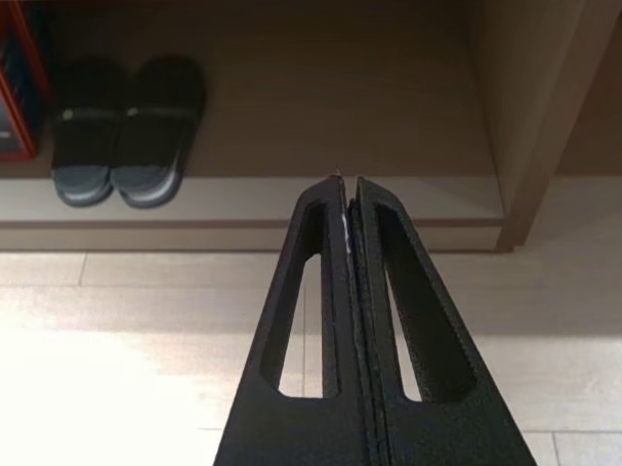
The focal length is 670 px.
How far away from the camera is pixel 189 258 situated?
3.024 ft

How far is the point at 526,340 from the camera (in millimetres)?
844

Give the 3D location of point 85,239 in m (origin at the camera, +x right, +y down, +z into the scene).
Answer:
(-0.307, 0.007, 0.901)

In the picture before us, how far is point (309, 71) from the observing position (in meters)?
1.031

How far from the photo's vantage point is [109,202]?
2.901ft

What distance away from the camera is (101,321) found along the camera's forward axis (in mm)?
864

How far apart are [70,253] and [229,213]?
24.2cm

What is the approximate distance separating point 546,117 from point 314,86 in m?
0.390

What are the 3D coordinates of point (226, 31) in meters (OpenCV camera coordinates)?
(-0.137, -0.332, 1.087)

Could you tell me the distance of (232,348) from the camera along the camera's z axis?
33.07 inches

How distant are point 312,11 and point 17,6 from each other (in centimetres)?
46.4

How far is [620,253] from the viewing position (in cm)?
91.8

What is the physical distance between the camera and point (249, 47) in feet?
3.490

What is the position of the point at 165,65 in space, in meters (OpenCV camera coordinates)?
(-0.220, -0.255, 1.002)

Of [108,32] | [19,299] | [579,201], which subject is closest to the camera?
[19,299]

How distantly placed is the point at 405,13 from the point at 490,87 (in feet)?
0.834

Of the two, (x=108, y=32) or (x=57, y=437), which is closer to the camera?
(x=57, y=437)

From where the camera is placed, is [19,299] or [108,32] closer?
[19,299]

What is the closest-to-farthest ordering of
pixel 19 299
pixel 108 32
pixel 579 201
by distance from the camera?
pixel 19 299, pixel 579 201, pixel 108 32

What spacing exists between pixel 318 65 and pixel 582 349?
55.7 centimetres

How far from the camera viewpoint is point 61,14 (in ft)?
3.633

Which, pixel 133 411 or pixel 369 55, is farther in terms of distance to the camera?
pixel 369 55

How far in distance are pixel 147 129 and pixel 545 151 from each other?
0.519m
